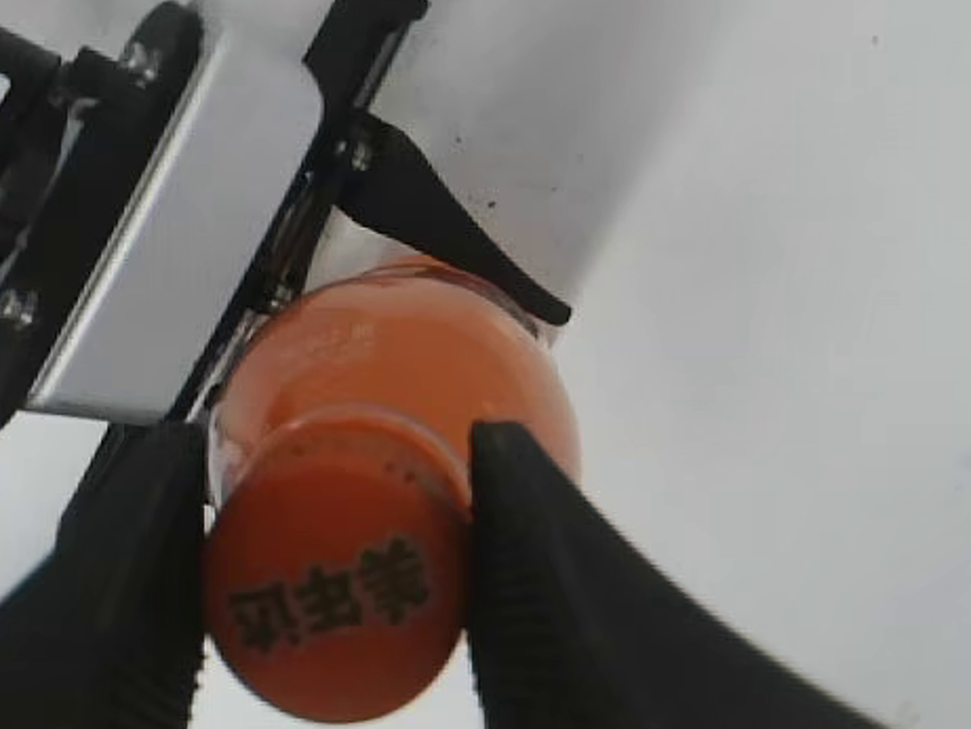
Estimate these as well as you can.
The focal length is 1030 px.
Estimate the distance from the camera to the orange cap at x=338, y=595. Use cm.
10.7
